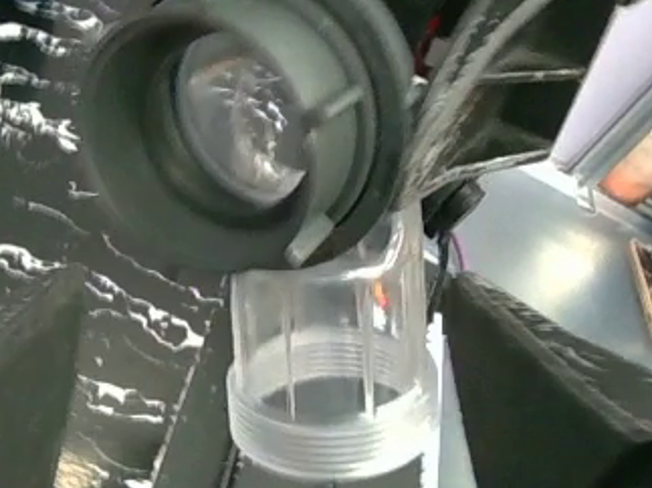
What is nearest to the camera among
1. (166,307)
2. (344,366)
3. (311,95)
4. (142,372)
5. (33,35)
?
(311,95)

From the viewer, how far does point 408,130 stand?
15.2 cm

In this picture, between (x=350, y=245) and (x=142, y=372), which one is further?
(x=142, y=372)

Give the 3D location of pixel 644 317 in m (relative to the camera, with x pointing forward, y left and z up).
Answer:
(0.762, -0.297, -0.068)

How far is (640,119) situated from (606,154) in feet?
0.165

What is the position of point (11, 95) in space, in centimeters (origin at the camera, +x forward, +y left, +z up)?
(55.3, 23.0, 10.8)

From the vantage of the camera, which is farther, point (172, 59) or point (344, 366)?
point (344, 366)

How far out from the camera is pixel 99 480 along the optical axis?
1.341ft

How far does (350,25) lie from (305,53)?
0.011 metres

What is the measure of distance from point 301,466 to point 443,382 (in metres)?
0.392

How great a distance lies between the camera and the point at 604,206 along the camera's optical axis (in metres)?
0.875

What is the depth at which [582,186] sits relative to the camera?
87.9cm

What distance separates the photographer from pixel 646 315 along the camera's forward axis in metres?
0.761

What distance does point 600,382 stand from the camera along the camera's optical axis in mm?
96

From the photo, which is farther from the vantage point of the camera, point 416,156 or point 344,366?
point 344,366

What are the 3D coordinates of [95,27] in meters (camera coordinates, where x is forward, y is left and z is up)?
(0.658, 0.200, 0.188)

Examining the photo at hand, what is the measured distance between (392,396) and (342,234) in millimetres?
61

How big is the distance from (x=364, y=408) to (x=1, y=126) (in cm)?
42.5

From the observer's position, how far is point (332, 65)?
138mm

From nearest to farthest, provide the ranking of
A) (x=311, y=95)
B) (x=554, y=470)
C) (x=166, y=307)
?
1. (x=554, y=470)
2. (x=311, y=95)
3. (x=166, y=307)

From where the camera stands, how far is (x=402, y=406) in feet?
0.661

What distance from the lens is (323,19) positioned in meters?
0.139

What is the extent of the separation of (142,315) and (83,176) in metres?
0.118
